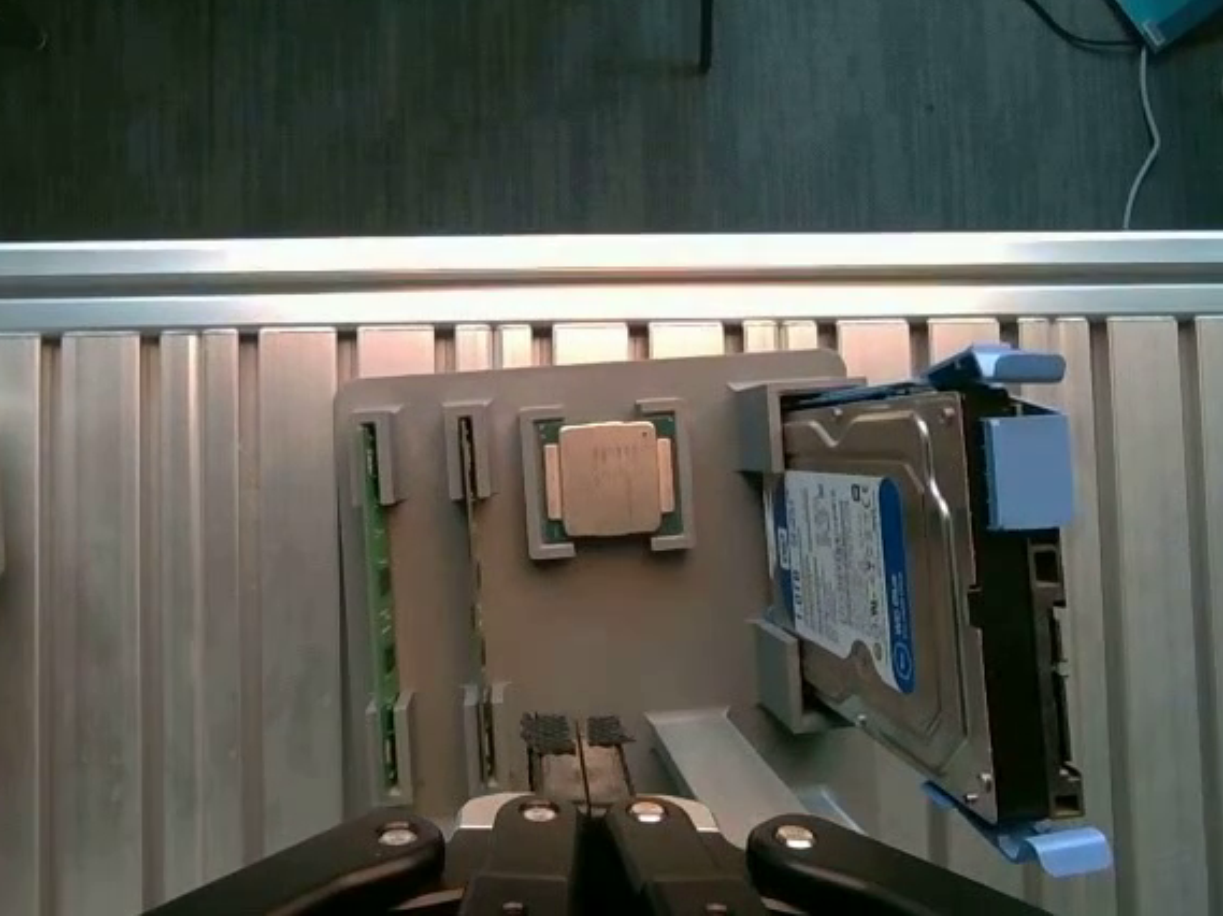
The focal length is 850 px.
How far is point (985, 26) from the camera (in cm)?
129.3
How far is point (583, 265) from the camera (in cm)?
35.4
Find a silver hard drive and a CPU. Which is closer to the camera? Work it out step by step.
Silver hard drive: at (882, 594), depth ≈ 23.9 cm
CPU: at (609, 478), depth ≈ 32.7 cm
Depths: 23.9 < 32.7
Closer: silver hard drive
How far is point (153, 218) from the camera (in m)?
1.18
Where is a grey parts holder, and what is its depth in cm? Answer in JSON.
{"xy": [559, 639], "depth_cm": 33.6}
